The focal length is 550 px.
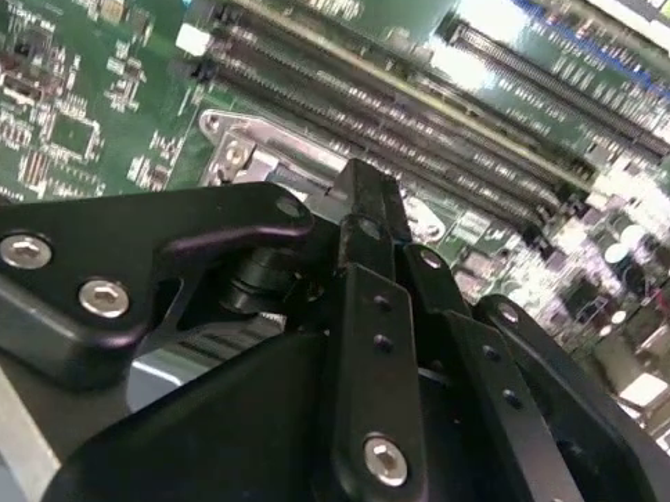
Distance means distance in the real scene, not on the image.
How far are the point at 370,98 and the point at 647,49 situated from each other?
3.66 inches

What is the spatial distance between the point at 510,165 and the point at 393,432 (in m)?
0.16

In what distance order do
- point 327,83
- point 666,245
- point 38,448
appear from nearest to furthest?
1. point 38,448
2. point 327,83
3. point 666,245

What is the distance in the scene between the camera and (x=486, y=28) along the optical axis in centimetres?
18.0

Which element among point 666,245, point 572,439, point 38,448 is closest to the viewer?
point 38,448

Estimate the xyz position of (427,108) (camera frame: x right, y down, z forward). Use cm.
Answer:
(3.3, -5.1, 19.4)

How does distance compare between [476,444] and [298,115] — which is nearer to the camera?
[476,444]

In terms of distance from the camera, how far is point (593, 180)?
0.627ft

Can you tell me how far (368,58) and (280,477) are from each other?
15.4 centimetres

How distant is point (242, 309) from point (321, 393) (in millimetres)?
37

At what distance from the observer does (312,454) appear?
68 millimetres

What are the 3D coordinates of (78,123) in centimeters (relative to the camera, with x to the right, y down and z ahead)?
(-9.7, -4.8, 20.2)

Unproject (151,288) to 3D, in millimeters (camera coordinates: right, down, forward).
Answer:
(-25, 5, 76)

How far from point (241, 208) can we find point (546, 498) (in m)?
0.07

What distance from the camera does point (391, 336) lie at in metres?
0.09

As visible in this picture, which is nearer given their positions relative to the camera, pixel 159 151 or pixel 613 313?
pixel 159 151

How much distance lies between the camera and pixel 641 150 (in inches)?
7.55

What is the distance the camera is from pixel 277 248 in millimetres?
106

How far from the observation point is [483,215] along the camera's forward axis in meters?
0.22

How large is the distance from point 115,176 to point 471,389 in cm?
17.4

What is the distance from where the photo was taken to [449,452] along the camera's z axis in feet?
0.26

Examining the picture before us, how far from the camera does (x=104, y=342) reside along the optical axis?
6.6 cm
